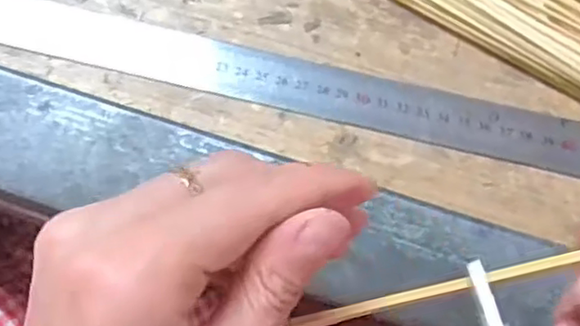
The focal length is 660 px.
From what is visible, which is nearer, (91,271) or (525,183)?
(91,271)

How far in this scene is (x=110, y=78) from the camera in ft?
1.038

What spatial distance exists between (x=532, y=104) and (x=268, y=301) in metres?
0.209

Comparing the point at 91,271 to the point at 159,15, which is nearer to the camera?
the point at 91,271

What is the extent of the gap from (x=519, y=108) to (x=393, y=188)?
0.256 feet

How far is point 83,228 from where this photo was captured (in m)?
0.164

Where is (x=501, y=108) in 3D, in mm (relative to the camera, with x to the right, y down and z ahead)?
(102, -27, 320)

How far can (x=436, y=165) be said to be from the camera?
0.311m

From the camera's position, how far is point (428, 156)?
31.2 centimetres

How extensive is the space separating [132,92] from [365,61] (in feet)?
0.378

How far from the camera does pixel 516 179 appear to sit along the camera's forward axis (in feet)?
1.021

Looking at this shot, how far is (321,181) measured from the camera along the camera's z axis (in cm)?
18.5

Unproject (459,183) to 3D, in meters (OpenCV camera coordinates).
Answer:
(0.079, 0.009, 0.309)

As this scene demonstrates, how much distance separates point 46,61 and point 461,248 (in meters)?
0.214

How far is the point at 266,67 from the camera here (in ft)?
1.052

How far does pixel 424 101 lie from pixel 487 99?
33mm

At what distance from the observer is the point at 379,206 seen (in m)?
0.300

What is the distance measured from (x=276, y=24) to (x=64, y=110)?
0.112m

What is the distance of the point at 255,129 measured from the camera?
12.23 inches

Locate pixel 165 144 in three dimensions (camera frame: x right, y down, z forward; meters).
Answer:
(-0.057, -0.009, 0.301)
